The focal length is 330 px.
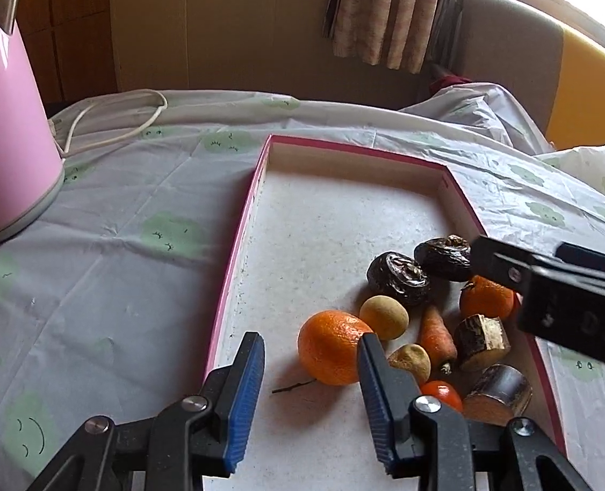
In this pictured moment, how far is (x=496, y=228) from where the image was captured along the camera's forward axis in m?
0.297

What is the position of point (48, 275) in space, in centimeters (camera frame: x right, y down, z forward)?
(-19.5, 2.1, 19.8)

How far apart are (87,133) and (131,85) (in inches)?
50.68

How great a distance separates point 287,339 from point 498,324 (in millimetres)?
128

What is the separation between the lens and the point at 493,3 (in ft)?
2.302

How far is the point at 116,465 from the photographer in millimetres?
58

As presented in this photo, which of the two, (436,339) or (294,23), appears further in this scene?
(294,23)

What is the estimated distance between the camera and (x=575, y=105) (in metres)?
0.794

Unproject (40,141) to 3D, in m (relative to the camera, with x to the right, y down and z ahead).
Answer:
(-0.253, -0.101, 0.232)

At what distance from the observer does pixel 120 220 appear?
247 millimetres

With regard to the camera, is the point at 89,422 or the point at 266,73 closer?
the point at 89,422

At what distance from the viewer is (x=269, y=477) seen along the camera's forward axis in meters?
0.125

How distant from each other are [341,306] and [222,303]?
0.259 feet

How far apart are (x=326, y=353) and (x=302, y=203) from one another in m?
0.158

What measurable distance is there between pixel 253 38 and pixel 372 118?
3.257ft

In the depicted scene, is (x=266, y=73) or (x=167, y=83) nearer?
(x=266, y=73)

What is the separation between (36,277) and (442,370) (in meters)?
0.289

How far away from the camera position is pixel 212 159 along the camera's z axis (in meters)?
0.318

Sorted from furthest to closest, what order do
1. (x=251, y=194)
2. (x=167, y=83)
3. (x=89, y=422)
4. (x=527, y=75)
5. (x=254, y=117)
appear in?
(x=167, y=83) > (x=527, y=75) > (x=254, y=117) > (x=251, y=194) > (x=89, y=422)

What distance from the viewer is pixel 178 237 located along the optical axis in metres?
0.236

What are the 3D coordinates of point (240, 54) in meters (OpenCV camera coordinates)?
(-0.255, -0.777, 1.167)

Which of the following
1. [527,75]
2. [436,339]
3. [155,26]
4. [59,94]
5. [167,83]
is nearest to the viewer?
[436,339]

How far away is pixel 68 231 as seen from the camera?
0.768 ft
